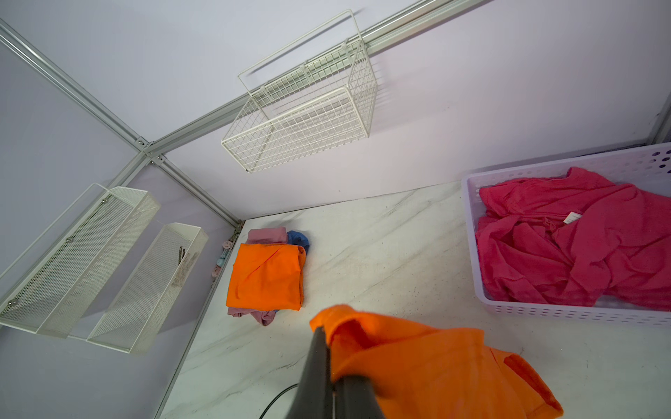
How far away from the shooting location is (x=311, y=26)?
1.365 ft

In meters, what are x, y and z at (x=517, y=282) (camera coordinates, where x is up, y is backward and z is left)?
(-0.119, -0.381, -0.302)

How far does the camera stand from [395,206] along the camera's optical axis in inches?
25.86

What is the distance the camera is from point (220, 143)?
0.68 m

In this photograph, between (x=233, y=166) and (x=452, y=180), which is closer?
(x=452, y=180)

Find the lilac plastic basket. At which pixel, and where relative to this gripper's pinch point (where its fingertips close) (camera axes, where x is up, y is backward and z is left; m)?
(573,313), offset (-0.099, -0.249, -0.354)

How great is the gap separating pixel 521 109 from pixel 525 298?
32.2 centimetres

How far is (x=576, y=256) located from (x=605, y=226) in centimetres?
7.7

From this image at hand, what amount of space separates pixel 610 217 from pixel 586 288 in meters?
0.13

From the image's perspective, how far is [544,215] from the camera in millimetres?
439

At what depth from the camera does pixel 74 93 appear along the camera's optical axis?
0.62 metres

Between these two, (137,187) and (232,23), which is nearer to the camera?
(232,23)

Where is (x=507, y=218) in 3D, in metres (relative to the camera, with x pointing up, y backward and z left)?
(-0.024, -0.450, -0.337)

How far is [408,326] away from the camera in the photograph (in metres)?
0.09

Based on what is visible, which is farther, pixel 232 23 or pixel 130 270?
pixel 130 270

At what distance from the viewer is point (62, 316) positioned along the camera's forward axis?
18.28 inches

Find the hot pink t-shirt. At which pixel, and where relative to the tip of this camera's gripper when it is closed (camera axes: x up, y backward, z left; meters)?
(567,239), offset (-0.004, -0.302, -0.398)

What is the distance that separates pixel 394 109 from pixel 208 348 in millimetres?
783

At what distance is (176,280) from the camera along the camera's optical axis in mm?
661
